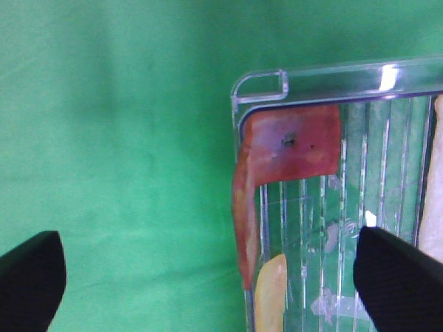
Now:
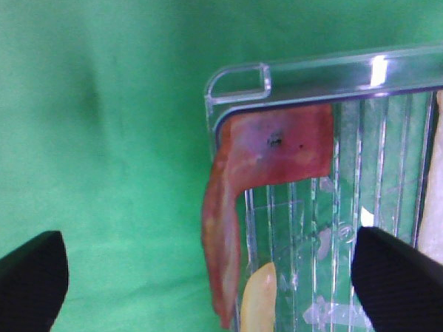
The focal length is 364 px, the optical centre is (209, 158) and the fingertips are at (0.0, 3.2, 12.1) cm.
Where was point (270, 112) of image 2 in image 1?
[285, 115]
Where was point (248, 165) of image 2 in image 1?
[264, 162]
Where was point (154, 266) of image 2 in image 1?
[175, 254]
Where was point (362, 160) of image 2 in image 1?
[367, 161]
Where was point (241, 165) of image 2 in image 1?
[258, 161]
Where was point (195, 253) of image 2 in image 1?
[213, 243]
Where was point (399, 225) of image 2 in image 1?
[401, 223]
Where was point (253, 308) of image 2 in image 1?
[265, 296]
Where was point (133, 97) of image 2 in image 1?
[164, 99]
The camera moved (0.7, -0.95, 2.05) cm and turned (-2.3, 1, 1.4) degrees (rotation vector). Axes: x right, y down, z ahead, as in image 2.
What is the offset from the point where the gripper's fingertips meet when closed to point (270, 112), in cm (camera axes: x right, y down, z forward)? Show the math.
Match in image 1: (285, 115)
Lens distortion: small
Corrected for the turn = (285, 115) rotated by (2.3, -1, -1.4) degrees = (278, 99)
Shift in y = 99 - 112 = -13 px
Pixels from centre = 99 - 158 = -59 px
Depth = (focal length * move down - pixels from centre * move ahead) / shift = (364 * (-0.95) - (-59) * 2.05) / (-13) = (-345.8 - (-120.95)) / (-13) = -224.85 / (-13) = 17.3 cm
Right of the camera = (x - centre x) * depth / focal length = (270 - 209) * 17.3 / 364 = 2.9 cm
Down from the camera = (y - centre y) * depth / focal length = (112 - 158) * 17.3 / 364 = -2.2 cm
Offset = (right, down, depth) - fingertips = (2.9, -2.2, 17.3) - (0.0, 3.2, 12.1) = (2.9, -5.4, 5.2) cm
Between the fingers? no
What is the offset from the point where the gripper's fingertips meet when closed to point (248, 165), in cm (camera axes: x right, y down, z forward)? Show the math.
Match in image 1: (264, 162)
Lens distortion: small
Corrected for the turn = (264, 162) rotated by (2.3, -1, -1.4) degrees = (257, 146)
Shift in y = 146 - 165 = -19 px
Pixels from centre = 146 - 158 = -12 px
Depth = (focal length * move down - pixels from centre * move ahead) / shift = (364 * (-0.95) - (-12) * 2.05) / (-19) = (-345.8 - (-24.6)) / (-19) = -321.2 / (-19) = 16.9 cm
Right of the camera = (x - centre x) * depth / focal length = (248 - 209) * 16.9 / 364 = 1.8 cm
Down from the camera = (y - centre y) * depth / focal length = (165 - 158) * 16.9 / 364 = 0.3 cm
Offset = (right, down, depth) - fingertips = (1.8, 0.3, 16.9) - (0.0, 3.2, 12.1) = (1.8, -2.9, 4.8) cm
Between the fingers? no
